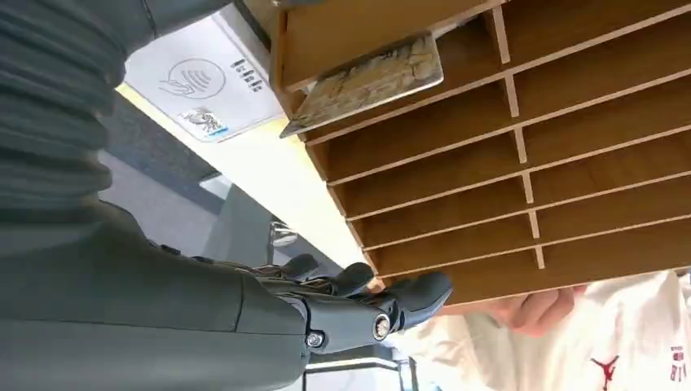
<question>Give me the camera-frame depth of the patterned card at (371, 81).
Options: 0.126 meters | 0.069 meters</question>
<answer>0.126 meters</answer>
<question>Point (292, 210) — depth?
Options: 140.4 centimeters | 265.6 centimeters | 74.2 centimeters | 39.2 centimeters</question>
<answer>39.2 centimeters</answer>
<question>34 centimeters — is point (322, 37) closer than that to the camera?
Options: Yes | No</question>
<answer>Yes</answer>
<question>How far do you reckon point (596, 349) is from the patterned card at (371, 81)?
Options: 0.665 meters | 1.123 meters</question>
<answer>0.665 meters</answer>
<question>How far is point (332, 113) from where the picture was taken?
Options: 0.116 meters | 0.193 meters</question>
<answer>0.116 meters</answer>
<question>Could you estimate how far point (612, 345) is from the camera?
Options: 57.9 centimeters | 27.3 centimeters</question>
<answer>57.9 centimeters</answer>
